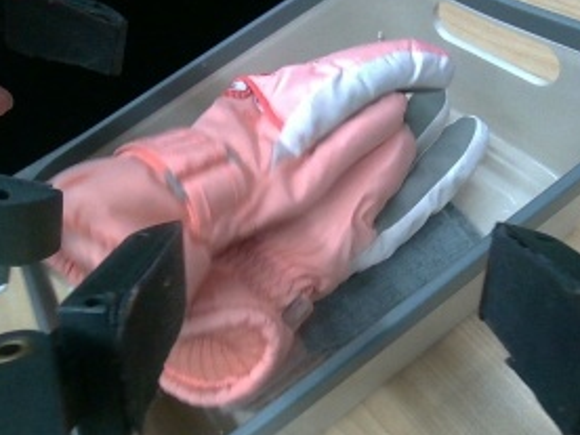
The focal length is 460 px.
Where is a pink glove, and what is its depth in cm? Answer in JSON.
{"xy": [282, 267], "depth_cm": 18.0}
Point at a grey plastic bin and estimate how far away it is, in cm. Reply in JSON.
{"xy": [570, 122], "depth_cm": 22.8}
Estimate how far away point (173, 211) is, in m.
0.147
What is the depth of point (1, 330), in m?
0.310
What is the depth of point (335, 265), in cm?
18.5
